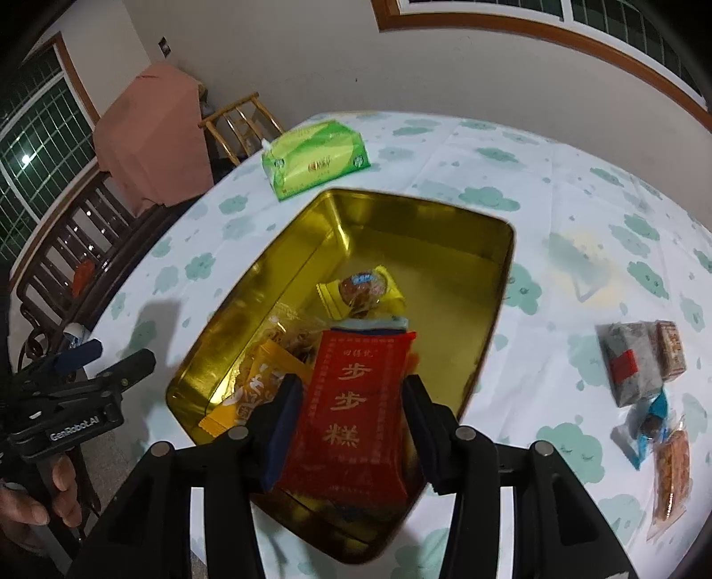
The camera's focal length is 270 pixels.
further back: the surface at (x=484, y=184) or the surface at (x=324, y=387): The surface at (x=484, y=184).
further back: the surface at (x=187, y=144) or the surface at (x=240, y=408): The surface at (x=187, y=144).
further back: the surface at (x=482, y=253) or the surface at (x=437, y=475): The surface at (x=482, y=253).
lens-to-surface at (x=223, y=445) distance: 7 centimetres.
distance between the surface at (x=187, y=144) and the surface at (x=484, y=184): 199 centimetres.
